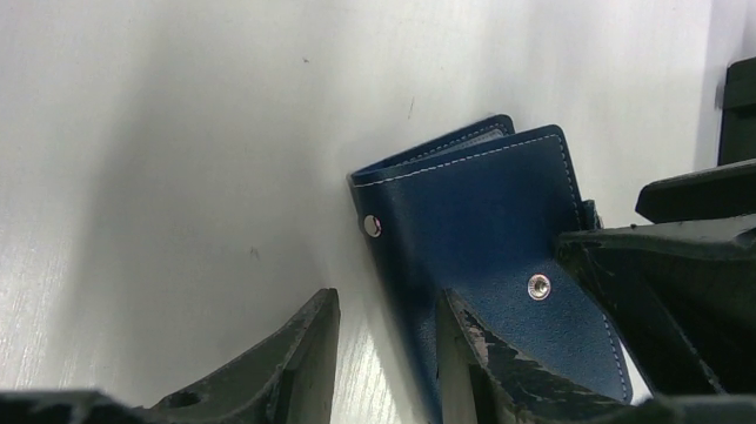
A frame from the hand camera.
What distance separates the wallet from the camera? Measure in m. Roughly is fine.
~0.16 m

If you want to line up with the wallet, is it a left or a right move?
right

